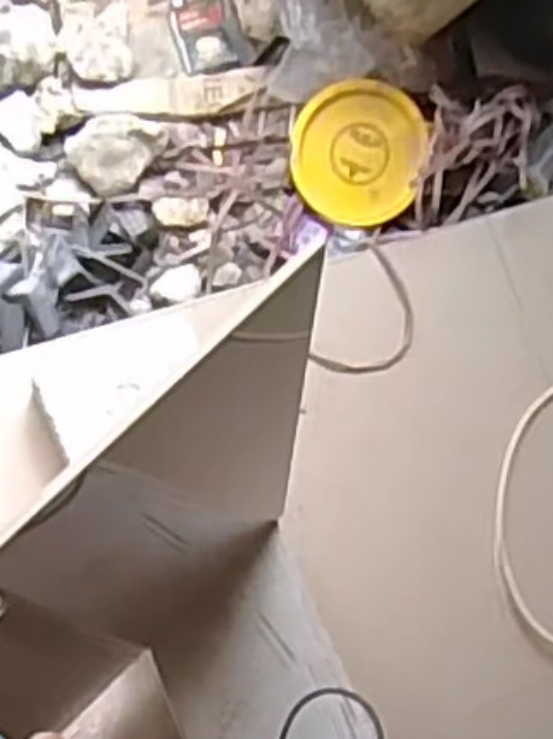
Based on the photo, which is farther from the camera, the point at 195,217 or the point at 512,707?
the point at 195,217

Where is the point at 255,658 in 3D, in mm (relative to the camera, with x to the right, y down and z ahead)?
(-22, 322, 1136)

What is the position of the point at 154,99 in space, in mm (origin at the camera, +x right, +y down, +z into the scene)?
(-163, -348, 1420)

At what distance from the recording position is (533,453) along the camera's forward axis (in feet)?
4.31

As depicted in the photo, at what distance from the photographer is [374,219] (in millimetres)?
1413

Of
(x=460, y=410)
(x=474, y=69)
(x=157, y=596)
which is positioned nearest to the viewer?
(x=157, y=596)

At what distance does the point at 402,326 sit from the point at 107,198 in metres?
0.41

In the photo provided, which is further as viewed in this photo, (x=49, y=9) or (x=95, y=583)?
(x=49, y=9)

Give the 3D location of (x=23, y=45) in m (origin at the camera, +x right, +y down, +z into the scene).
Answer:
(-0.320, -0.402, 1.360)

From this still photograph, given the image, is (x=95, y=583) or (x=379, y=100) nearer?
(x=95, y=583)

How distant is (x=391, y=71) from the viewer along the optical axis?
139.9 cm

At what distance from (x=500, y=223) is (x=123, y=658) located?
2.409 feet

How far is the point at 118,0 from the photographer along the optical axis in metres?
1.42

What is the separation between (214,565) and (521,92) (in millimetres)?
717

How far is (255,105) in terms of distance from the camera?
1.44m

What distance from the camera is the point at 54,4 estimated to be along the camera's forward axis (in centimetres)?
139.2

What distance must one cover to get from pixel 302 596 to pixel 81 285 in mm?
483

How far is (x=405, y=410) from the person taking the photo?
1.32 meters

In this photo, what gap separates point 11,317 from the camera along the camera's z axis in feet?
4.24

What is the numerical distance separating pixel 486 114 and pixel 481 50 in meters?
0.11

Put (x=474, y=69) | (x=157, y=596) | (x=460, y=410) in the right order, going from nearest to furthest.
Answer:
(x=157, y=596), (x=460, y=410), (x=474, y=69)

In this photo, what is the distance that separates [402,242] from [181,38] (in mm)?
400

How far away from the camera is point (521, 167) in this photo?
55.31 inches
